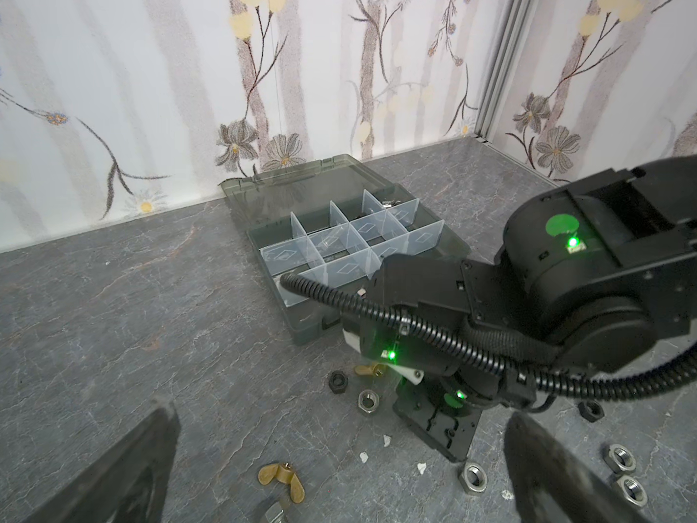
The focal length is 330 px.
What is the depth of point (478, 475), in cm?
33.3
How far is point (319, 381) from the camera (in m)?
0.397
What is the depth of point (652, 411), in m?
0.389
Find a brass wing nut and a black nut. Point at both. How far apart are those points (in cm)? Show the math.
Brass wing nut: at (285, 474), depth ≈ 31.8 cm
Black nut: at (336, 378), depth ≈ 39.8 cm
Difference in the image plane ≈ 7.4 cm
Depth difference = 39.8 - 31.8 = 8.0 cm
Total distance = √(difference in the image plane² + depth difference²) = √(7.4² + 8.0²) = 10.9 cm
